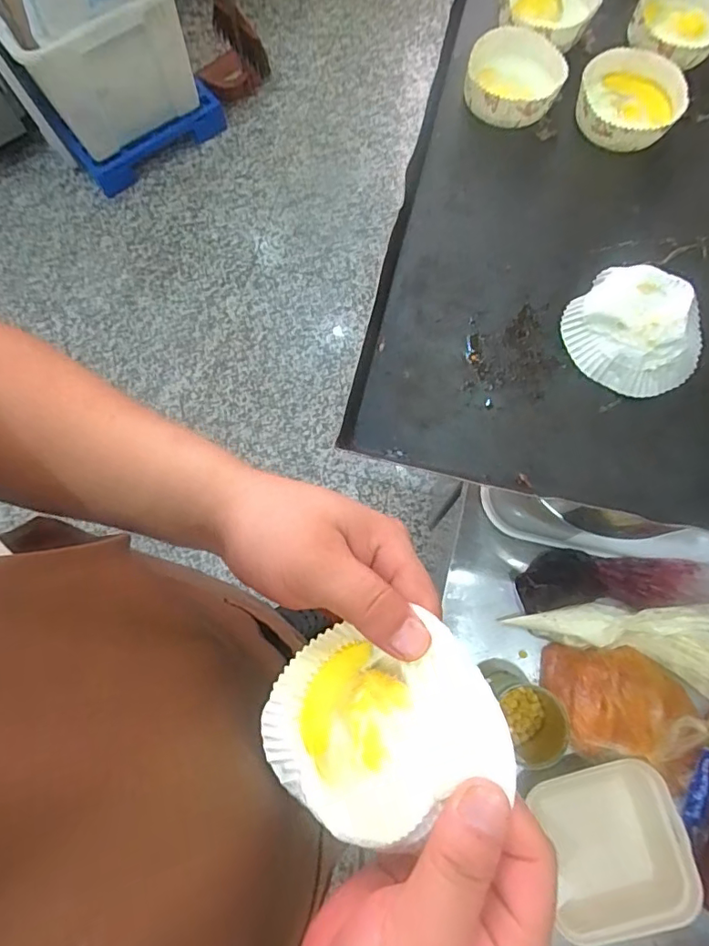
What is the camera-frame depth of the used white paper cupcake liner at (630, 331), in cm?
43.0
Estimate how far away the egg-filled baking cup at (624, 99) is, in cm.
49.6
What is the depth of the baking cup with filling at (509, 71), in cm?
50.4
